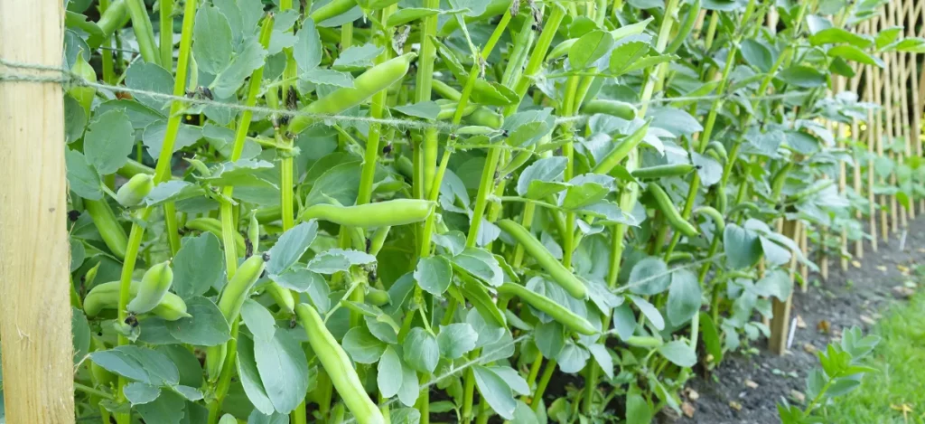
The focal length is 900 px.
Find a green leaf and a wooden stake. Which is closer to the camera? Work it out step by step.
Green leaf: pixel (138, 364), depth: about 83.7 cm
Wooden stake: pixel (783, 306), depth: about 179.5 cm
Depths: 83.7 < 179.5
Answer: green leaf
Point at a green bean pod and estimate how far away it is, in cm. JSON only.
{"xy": [372, 213], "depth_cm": 87.9}
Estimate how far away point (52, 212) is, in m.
0.796
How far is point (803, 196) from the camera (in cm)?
151.6
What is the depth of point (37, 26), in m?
0.771
